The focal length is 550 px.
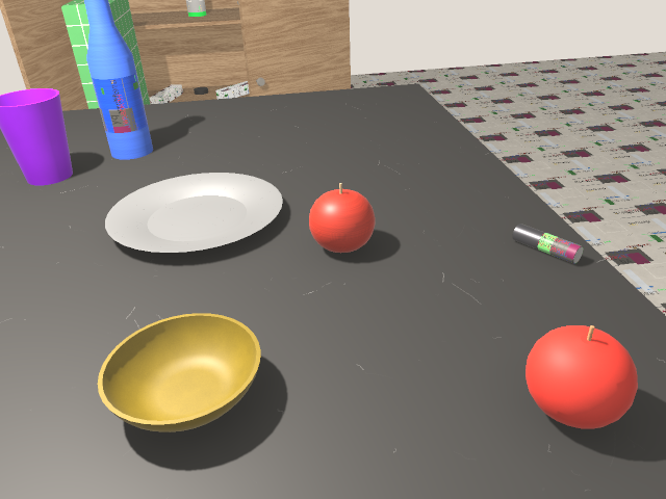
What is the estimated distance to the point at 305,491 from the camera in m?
0.330

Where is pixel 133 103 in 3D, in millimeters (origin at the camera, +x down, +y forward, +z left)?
(-204, 773, 278)

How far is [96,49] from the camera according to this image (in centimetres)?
72.9

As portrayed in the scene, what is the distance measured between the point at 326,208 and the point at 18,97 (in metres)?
0.486

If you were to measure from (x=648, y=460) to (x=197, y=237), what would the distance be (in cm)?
44.4

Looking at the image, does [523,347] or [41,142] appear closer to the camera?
[523,347]

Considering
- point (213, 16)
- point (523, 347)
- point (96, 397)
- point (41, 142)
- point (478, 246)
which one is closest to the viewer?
point (96, 397)

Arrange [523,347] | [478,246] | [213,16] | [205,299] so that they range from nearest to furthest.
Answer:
[523,347], [205,299], [478,246], [213,16]

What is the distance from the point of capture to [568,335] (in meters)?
0.350

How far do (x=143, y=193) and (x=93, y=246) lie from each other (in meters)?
0.104

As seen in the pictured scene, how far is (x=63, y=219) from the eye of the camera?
0.646 m

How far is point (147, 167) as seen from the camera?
773mm

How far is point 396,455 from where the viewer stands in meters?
0.349

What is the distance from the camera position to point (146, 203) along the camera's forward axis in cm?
65.3

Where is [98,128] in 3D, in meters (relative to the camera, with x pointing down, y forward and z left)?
(-0.204, 0.931, 0.395)

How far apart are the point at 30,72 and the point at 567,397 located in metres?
1.720

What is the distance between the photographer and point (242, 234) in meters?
0.570

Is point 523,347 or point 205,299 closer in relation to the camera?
point 523,347

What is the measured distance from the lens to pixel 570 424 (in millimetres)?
346

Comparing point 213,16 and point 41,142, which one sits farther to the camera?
point 213,16

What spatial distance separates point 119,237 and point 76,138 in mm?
405

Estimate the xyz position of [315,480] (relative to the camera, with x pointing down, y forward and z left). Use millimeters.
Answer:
(140, 336, 10)
